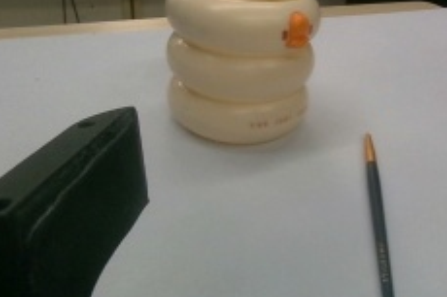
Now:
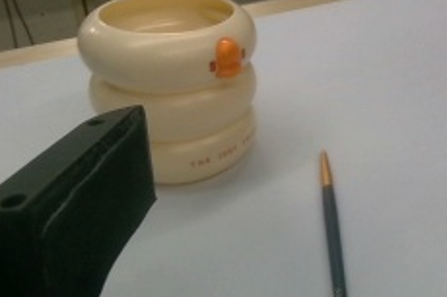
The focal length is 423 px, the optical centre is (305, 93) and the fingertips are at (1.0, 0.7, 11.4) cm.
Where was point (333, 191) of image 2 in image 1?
[377, 167]
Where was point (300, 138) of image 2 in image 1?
[346, 122]
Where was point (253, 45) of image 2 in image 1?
[316, 28]
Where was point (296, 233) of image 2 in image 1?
[341, 198]
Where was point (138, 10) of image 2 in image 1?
out of view
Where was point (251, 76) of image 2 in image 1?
[311, 57]
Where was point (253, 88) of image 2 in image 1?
[310, 69]
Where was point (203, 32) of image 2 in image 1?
[278, 4]
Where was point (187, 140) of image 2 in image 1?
[249, 103]
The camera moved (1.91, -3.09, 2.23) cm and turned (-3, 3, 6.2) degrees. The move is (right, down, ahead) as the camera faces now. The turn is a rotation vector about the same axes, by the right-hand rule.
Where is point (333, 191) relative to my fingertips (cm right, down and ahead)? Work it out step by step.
Same point in image 1: (377, 167)
Lens distortion: small
Without the rotation = (377, 167) rotated by (3, -3, -6.2) degrees = (360, 137)
Parallax in y = 137 - 191 = -54 px
Pixels from centre = 137 - 93 = 44 px
Depth = (focal length × move down - pixels from centre × move ahead) / parallax = (423 × (-3.09) - 44 × 2.23) / (-54) = (-1307.07 - 98.12) / (-54) = -1405.19 / (-54) = 26.0 cm
Right of the camera = (x - centre x) × depth / focal length = (333 - 305) × 26.0 / 423 = 1.7 cm
Down from the camera = (y - centre y) × depth / focal length = (191 - 93) × 26.0 / 423 = 6.0 cm
Offset = (right, down, depth) - fingertips = (1.7, 6.0, 26.0) - (1.0, 0.7, 11.4) = (0.7, 5.3, 14.6) cm
Between the fingers? no
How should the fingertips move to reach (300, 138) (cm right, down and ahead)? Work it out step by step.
Same point in image 1: (346, 122)
Lens distortion: small
Without the rotation = (346, 122) rotated by (3, -3, -6.2) degrees = (325, 96)
Parallax in y = 96 - 138 = -42 px
Pixels from centre = 96 - 93 = 3 px
Depth = (focal length × move down - pixels from centre × move ahead) / parallax = (423 × (-3.09) - 3 × 2.23) / (-42) = (-1307.07 - 6.69) / (-42) = -1313.76 / (-42) = 31.3 cm
Right of the camera = (x - centre x) × depth / focal length = (300 - 305) × 31.3 / 423 = -0.4 cm
Down from the camera = (y - centre y) × depth / focal length = (138 - 93) × 31.3 / 423 = 3.3 cm
Offset = (right, down, depth) - fingertips = (-0.4, 3.3, 31.3) - (1.0, 0.7, 11.4) = (-1.4, 2.6, 19.9) cm
Between the fingers? no
